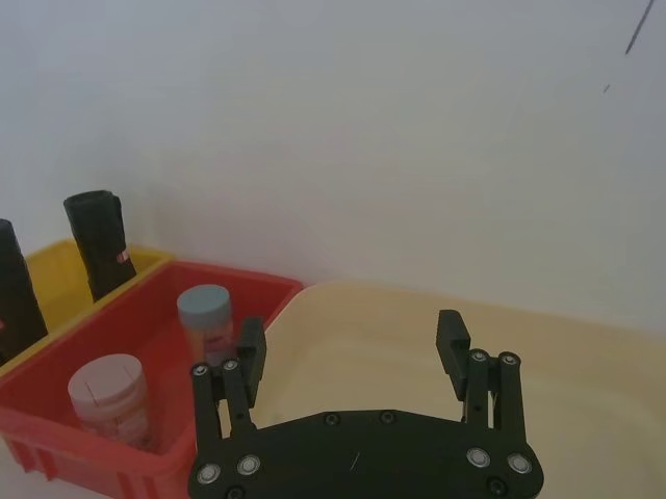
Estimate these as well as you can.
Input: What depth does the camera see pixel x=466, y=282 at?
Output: 405 millimeters.
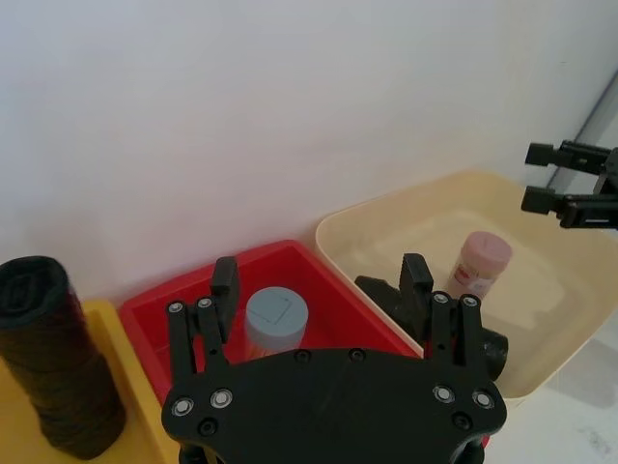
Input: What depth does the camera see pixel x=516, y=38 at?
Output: 474 millimeters.
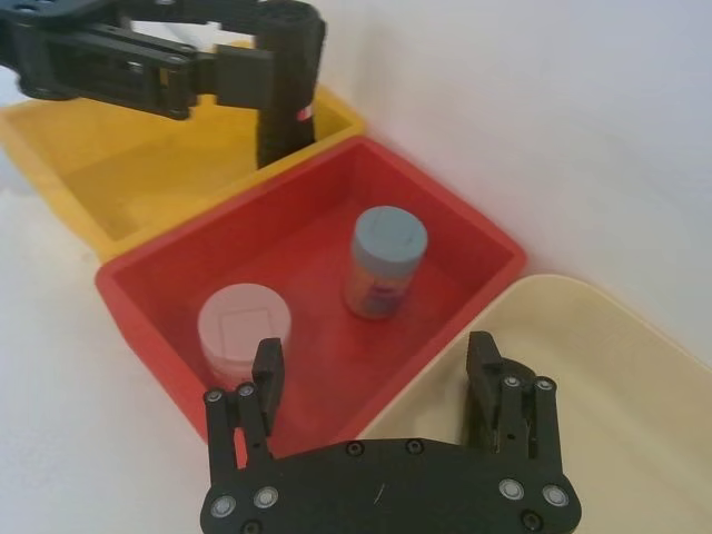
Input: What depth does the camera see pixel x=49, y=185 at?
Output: 293 millimeters.
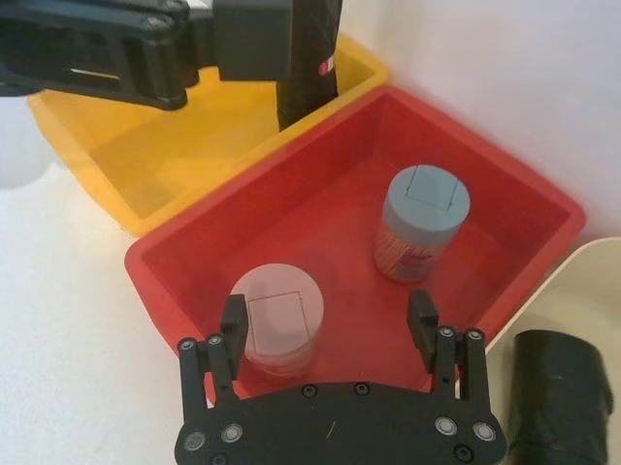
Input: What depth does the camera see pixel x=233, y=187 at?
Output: 253 millimeters.
